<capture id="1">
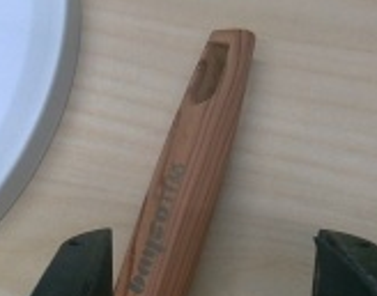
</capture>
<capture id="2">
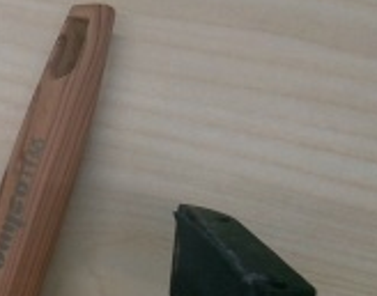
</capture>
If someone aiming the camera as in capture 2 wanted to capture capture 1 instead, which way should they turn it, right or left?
Left.
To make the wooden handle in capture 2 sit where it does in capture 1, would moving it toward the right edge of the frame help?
Yes.
